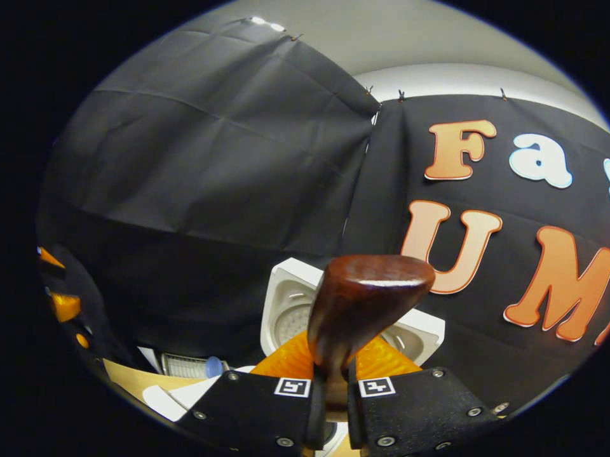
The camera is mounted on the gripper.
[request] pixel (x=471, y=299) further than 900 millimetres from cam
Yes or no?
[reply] no
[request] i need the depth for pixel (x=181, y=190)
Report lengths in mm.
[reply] 578 millimetres
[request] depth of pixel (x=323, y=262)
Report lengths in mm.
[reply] 1023 millimetres
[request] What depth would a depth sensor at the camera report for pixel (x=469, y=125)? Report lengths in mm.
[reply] 531 millimetres
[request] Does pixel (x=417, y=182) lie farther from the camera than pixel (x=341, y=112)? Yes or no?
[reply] no
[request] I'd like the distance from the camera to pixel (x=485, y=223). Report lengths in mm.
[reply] 434 millimetres
